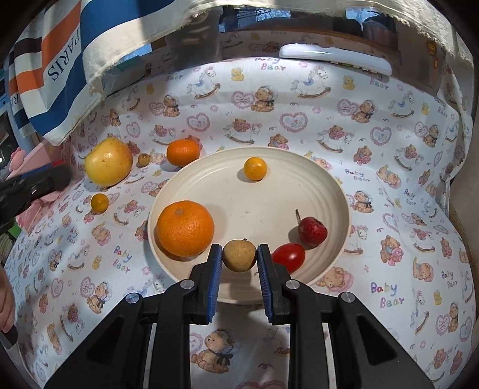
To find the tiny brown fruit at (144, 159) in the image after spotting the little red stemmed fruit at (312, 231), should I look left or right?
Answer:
Left
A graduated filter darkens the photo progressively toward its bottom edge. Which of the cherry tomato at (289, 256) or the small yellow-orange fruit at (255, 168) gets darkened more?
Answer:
The cherry tomato
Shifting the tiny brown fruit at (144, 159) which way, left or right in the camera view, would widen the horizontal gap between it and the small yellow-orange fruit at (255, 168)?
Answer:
Left
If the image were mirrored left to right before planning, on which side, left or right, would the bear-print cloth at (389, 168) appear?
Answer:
Left
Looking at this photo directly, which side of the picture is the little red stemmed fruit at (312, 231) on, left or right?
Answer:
Right
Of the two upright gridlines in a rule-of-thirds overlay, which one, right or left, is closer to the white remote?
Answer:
Right
